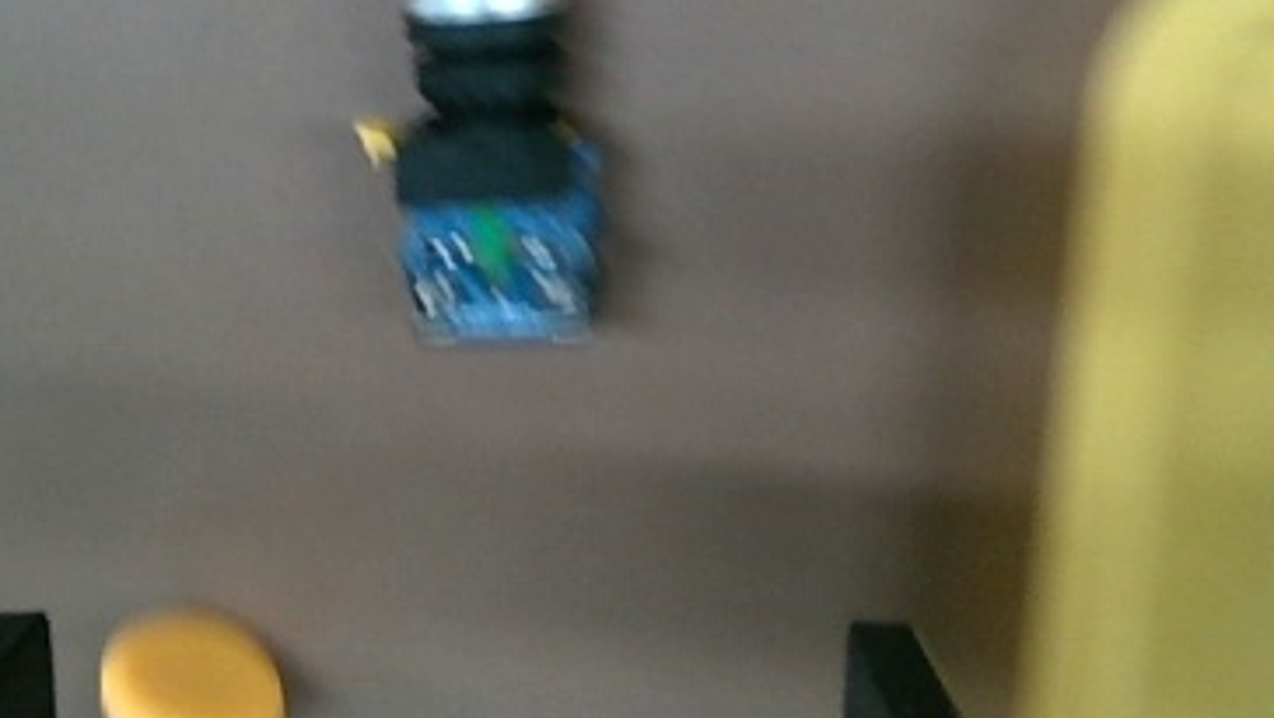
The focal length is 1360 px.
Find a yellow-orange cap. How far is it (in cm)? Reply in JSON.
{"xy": [190, 684], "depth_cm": 28.6}
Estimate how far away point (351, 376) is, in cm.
28.7
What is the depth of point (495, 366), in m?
0.281
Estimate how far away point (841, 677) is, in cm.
28.2
